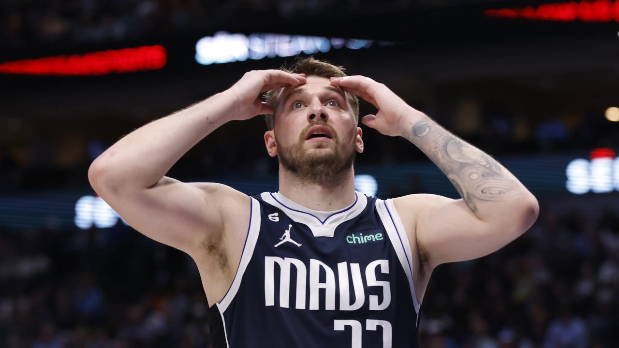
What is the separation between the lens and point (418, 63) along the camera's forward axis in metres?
14.8

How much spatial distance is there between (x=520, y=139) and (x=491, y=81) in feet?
11.7

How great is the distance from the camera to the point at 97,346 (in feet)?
38.0

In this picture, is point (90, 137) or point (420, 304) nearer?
point (420, 304)

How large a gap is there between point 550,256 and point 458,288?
4.37 feet

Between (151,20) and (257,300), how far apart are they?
42.0 feet

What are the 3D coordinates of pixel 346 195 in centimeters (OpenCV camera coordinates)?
(16, 9, 331)

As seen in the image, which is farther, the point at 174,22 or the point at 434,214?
the point at 174,22

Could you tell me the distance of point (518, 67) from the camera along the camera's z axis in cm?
1431

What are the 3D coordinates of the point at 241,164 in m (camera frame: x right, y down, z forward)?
(-1.35, -0.19, 15.18)

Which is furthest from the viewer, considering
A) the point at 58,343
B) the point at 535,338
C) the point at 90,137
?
the point at 90,137

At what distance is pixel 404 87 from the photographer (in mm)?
16641

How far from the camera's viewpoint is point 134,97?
17812mm

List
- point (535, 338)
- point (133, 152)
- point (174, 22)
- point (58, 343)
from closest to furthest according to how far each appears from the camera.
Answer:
point (133, 152)
point (535, 338)
point (58, 343)
point (174, 22)

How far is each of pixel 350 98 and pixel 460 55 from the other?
1159cm

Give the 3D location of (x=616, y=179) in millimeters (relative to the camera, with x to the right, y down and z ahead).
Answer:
(4539, 75, 11352)

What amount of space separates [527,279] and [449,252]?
7254 millimetres

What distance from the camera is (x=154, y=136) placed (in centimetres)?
294

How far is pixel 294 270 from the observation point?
300cm

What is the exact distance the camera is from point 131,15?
51.7ft

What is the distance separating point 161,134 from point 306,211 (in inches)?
27.5

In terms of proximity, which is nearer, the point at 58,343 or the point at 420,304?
the point at 420,304

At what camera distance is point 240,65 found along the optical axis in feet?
44.1
